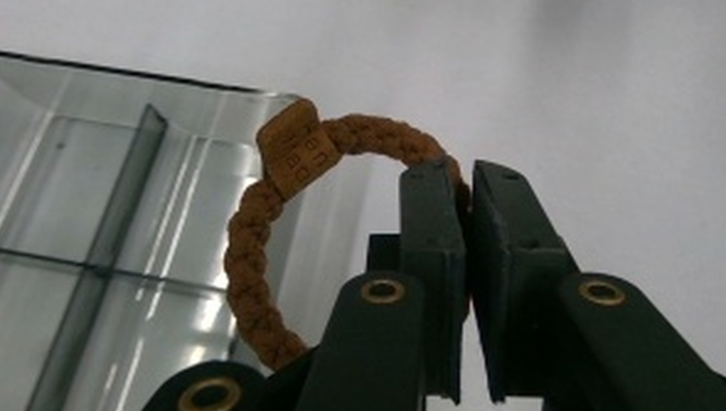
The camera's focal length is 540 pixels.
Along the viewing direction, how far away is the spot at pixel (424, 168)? It's about 3.7 inches away.
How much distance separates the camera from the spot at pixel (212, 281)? Its depth is about 7.9 inches.
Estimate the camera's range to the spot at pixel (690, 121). I'd say 8.0 inches.
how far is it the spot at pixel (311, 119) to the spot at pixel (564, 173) Around 5.6 inches.
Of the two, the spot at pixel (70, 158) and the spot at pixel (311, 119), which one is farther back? The more distant is the spot at pixel (70, 158).
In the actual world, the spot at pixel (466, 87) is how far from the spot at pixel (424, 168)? About 5.3 inches, straight-line.
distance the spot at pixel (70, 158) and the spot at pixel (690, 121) About 9.8 inches, straight-line.
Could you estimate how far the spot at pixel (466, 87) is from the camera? About 8.6 inches from the camera.
